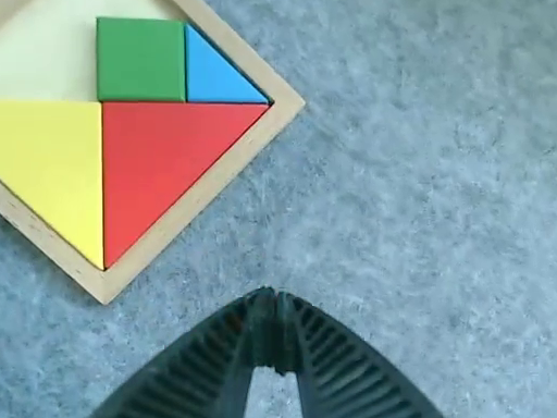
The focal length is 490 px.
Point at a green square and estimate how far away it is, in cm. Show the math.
Location: (140, 68)
Edges: (97, 59), (184, 59)
Span in the image = 184 − 97 = 87 px
True span ≈ 3.4 cm
Depth = focal length × true span ÷ span in the image = 490 × 3.4 ÷ 87 = 19.1 cm
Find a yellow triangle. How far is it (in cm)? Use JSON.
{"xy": [39, 147], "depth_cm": 19.1}
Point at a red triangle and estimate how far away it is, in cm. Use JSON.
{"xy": [160, 145], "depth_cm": 20.0}
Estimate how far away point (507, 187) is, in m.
0.239
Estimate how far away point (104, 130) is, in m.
0.196
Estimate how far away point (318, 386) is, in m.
0.092
